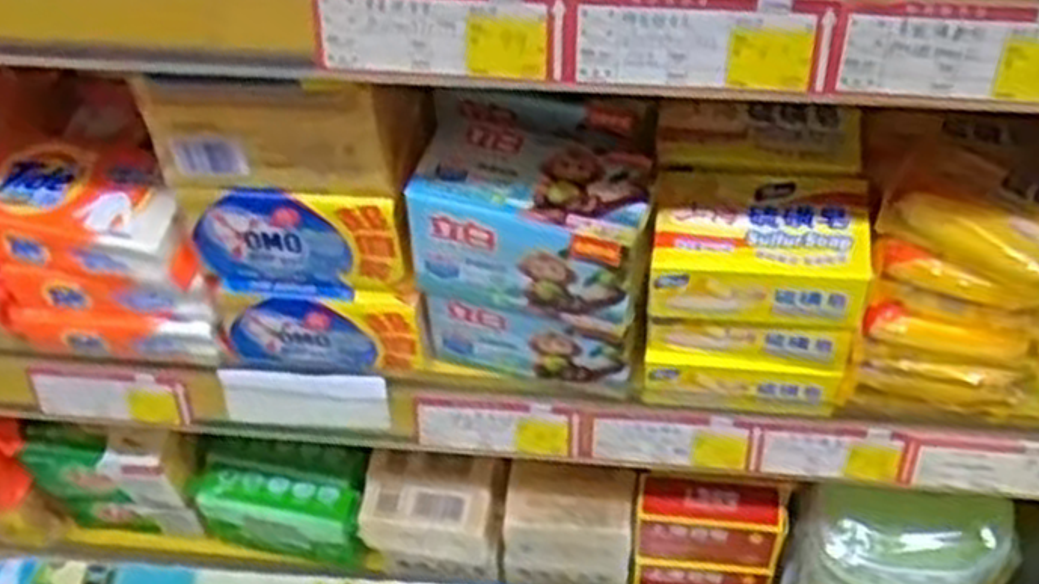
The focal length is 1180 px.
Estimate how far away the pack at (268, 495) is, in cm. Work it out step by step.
Endpoints: (193, 503), (360, 503)
True size ≈ 12.3 cm
Size in the image = 360 - 193 = 167 px
Depth = focal length × true size / size in the image = 1180 × 12.3 / 167 = 86.9 cm
